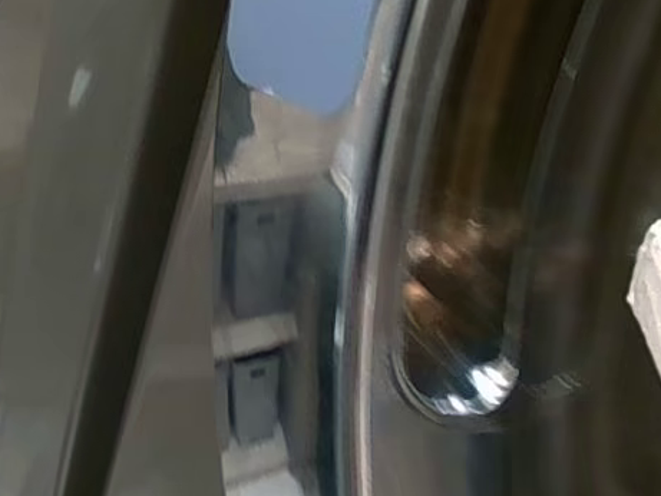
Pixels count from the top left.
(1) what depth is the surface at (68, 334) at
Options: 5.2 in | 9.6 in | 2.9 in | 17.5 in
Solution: 17.5 in
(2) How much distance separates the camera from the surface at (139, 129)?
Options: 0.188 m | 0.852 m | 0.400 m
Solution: 0.400 m
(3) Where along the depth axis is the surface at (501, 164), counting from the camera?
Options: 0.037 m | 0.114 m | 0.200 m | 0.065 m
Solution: 0.200 m
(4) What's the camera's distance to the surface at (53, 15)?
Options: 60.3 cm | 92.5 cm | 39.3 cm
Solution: 39.3 cm
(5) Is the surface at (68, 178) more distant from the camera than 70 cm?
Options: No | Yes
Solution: No
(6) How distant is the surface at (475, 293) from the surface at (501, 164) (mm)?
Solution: 28 mm.
